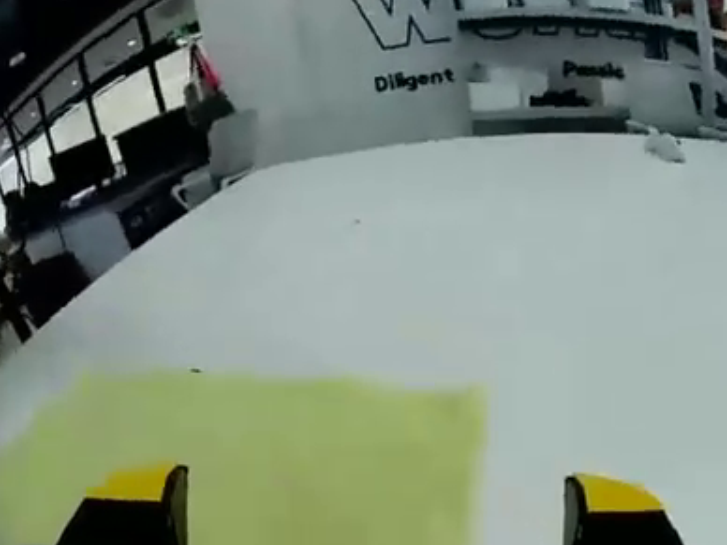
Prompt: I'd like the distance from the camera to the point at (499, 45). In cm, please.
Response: 217 centimetres

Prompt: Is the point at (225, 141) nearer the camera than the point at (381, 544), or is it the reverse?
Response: The point at (381, 544)

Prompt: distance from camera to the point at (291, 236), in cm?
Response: 54 centimetres

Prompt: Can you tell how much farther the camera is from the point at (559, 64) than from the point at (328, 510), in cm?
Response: 196 centimetres

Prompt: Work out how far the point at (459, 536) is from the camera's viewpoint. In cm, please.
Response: 15 centimetres

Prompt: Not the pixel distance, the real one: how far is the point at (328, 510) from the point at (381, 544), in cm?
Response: 3 centimetres

